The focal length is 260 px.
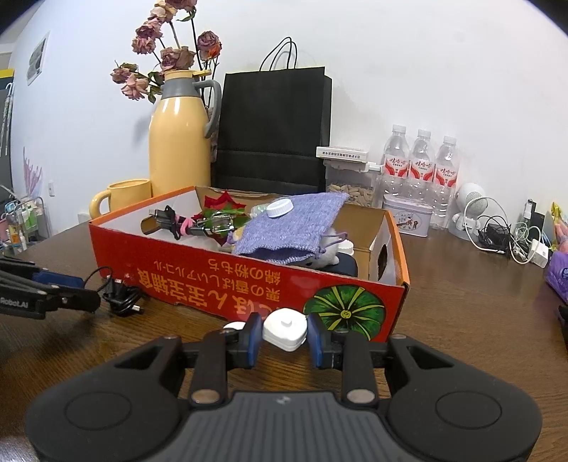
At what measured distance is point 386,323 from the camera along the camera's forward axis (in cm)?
17.5

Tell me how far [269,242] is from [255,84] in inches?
18.75

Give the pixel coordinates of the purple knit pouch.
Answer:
(295,222)

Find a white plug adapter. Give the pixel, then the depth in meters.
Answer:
(285,329), 0.138 meters

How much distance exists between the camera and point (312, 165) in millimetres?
530

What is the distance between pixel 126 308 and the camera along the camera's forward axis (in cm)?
21.2

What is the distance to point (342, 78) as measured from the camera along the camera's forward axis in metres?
0.530

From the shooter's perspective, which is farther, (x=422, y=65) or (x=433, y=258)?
(x=422, y=65)

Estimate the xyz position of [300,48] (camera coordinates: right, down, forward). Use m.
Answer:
(0.041, -0.536, 0.524)

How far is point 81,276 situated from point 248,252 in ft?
0.800

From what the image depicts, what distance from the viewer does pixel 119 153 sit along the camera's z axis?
2.724 feet

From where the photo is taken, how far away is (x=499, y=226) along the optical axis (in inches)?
19.43

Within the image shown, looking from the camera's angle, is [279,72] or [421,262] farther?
[279,72]

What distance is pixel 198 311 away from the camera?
0.237 meters

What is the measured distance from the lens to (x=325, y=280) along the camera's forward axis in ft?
0.574

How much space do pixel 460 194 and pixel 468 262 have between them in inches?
8.24

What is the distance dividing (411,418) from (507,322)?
0.312 meters

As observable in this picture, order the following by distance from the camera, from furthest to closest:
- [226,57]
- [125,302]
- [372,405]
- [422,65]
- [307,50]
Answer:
[226,57], [307,50], [422,65], [125,302], [372,405]

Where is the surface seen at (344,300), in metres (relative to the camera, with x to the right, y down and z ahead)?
(0.041, 0.031, 0.178)
